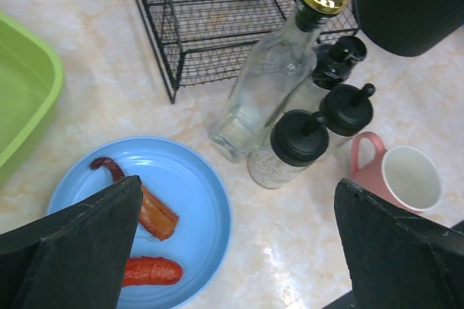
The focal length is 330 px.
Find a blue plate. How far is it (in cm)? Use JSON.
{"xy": [175, 174], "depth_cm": 41.7}
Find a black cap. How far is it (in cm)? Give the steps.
Location: (298, 135)
Edge pixels: (270, 138), (328, 138)
Size in pixels = 328 - 270 = 58 px
Actual size: about 6.4 cm
Depth = focal length * actual size / size in pixels = 330 * 6.4 / 58 = 36.4 cm
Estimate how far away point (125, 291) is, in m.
0.343
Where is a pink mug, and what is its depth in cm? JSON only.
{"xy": [400, 177], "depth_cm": 43.9}
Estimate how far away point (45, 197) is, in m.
0.374
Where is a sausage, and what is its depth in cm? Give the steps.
Location: (148, 270)
Edge pixels: (152, 258), (152, 285)
Size in pixels = 285 - 258 = 27 px
Actual size: about 2.7 cm
Depth = focal length * actual size / size in pixels = 330 * 2.7 / 27 = 33.0 cm
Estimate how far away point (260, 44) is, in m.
0.292
